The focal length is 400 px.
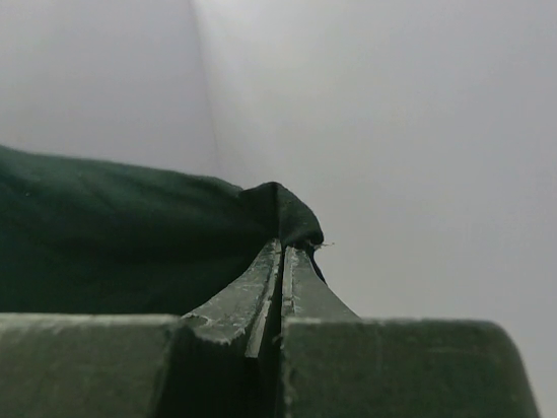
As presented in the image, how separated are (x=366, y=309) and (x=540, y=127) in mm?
510

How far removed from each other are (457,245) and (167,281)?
1.745 feet

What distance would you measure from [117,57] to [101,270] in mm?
838

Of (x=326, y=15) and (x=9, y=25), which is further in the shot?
(x=9, y=25)

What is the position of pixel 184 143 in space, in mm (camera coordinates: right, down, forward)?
(-242, -169, 1037)

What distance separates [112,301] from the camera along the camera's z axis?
0.618 feet

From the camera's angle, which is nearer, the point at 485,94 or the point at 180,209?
the point at 180,209

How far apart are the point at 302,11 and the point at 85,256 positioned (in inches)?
24.44

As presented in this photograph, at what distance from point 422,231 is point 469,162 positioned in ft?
0.508

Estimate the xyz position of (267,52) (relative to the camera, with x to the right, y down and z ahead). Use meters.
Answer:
(-0.022, -0.313, 0.788)

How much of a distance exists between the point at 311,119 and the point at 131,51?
460 millimetres

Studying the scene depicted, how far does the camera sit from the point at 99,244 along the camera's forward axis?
0.187 meters

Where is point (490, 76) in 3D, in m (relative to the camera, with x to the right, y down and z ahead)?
(0.261, -0.163, 0.470)

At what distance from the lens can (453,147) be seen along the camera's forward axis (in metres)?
0.547

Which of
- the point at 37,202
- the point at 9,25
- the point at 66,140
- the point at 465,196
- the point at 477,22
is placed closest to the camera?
the point at 37,202

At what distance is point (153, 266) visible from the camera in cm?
19.1

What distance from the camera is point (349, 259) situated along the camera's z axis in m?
0.820

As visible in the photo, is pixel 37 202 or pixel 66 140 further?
pixel 66 140

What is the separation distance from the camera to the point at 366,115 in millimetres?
648

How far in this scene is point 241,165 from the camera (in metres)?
1.025

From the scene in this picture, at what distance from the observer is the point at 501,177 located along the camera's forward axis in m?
0.510

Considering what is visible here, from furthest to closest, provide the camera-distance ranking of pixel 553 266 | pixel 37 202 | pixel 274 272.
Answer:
1. pixel 553 266
2. pixel 37 202
3. pixel 274 272

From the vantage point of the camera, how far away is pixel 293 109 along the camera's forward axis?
2.583ft
